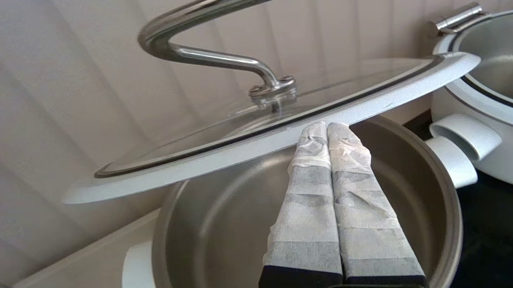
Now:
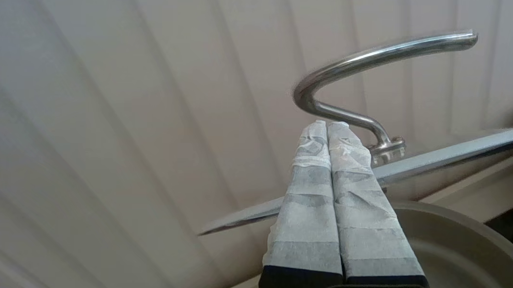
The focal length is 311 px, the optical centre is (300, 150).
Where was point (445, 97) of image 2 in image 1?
[349, 1]
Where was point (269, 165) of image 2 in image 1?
[162, 74]
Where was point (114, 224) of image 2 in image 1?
out of view
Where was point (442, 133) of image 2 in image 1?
[351, 43]
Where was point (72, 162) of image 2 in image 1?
out of view
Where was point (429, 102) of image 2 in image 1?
[333, 6]
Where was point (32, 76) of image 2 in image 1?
out of view
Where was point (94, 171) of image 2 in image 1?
out of view
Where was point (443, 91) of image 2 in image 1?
out of view
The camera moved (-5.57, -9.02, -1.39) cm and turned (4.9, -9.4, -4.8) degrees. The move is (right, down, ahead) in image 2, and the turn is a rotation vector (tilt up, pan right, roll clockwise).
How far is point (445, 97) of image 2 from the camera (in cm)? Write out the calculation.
In image 1: (349, 1)
Lens distortion: small
Corrected for the turn = (349, 1) rotated by (-4.9, 9.4, 4.8) degrees = (412, 34)
Shift in y = 34 − 97 = -63 px
Pixels from centre = 34 − 150 = -116 px
Depth = (focal length × move down − pixels from centre × move ahead) / shift = (311 × (-9.02) − (-116) × (-1.39)) / (-63) = (-2805.22 − 161.24) / (-63) = -2966.46 / (-63) = 47.1 cm
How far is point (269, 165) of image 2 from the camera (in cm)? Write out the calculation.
In image 1: (162, 74)
Lens distortion: small
Corrected for the turn = (162, 74) rotated by (-4.9, 9.4, 4.8) degrees = (226, 97)
Shift in y = 97 − 165 = -68 px
Pixels from centre = 97 − 150 = -53 px
Depth = (focal length × move down − pixels from centre × move ahead) / shift = (311 × (-9.02) − (-53) × (-1.39)) / (-68) = (-2805.22 − 73.67) / (-68) = -2878.89 / (-68) = 42.3 cm
